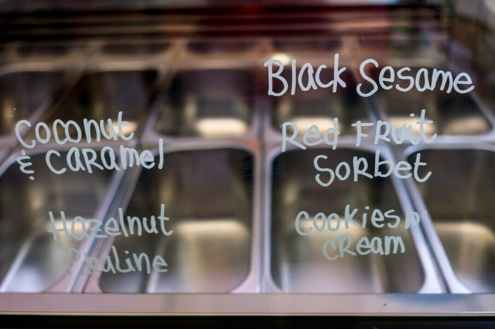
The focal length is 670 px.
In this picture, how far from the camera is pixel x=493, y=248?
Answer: Its depth is about 68 cm.
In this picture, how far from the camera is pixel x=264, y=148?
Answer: Its depth is about 74 cm.
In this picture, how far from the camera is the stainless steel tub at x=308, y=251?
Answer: Its depth is about 69 cm.
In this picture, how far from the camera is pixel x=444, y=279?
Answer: Its depth is about 60 cm.
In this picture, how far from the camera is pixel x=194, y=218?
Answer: Its depth is about 72 cm.
